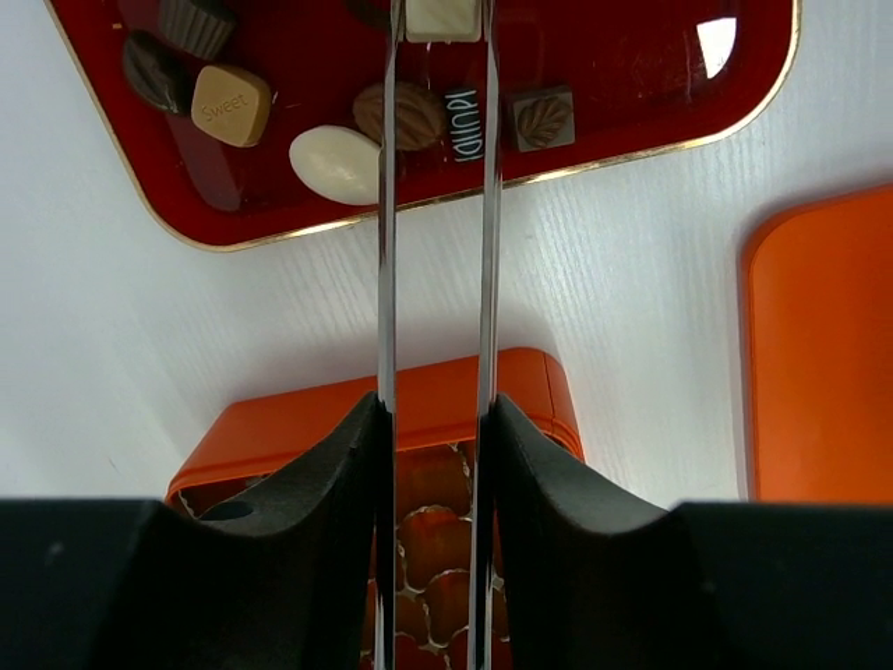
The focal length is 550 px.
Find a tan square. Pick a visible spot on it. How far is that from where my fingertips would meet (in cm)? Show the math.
Where the fingertips would meet: pixel (435, 405), depth ≈ 14.9 cm
Tan square: pixel (230, 105), depth ≈ 20.1 cm
Ahead = object depth − fingertip depth = 20.1 − 14.9 = 5.2 cm
Right of the fingertips ≈ -7.7 cm
Down from the fingertips ≈ -10.4 cm
Distance = √(ahead² + right² + down²) = √(5.2² + (-7.7)² + (-10.4)²) = 13.9 cm
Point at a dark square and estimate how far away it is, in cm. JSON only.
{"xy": [540, 117], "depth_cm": 19.2}
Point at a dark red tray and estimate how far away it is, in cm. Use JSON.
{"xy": [628, 84], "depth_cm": 19.7}
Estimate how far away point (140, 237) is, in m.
0.24
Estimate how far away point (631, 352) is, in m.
0.25
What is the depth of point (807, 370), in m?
0.25
